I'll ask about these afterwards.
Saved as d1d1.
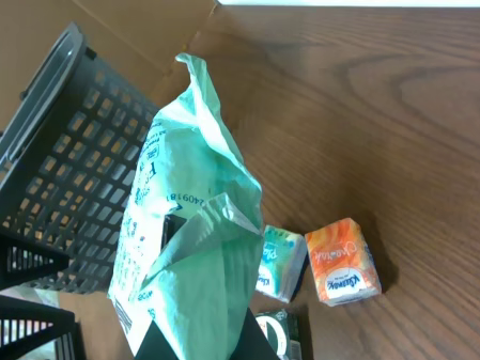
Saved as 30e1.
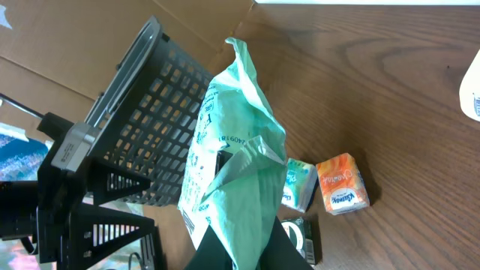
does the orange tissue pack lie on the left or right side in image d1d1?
Right.
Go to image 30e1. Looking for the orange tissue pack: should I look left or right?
Right.
